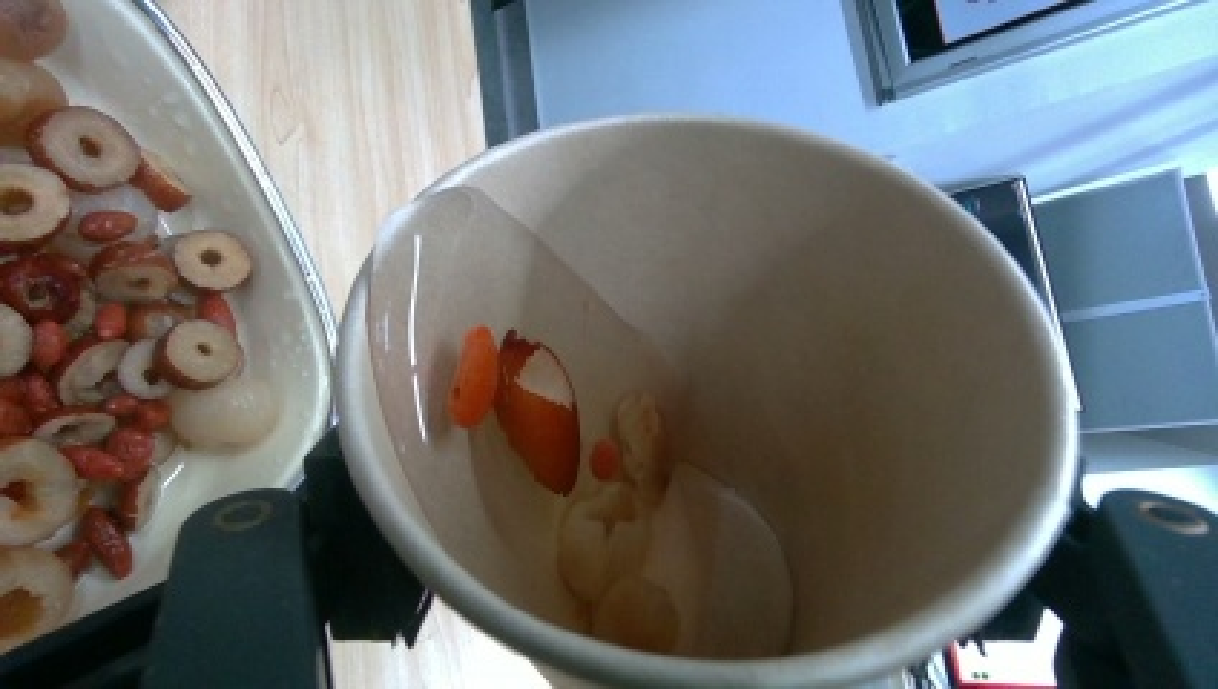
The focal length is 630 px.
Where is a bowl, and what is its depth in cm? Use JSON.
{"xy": [742, 277], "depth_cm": 12.3}
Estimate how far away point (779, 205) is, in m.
0.108
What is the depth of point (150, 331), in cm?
14.3
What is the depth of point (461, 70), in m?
0.485
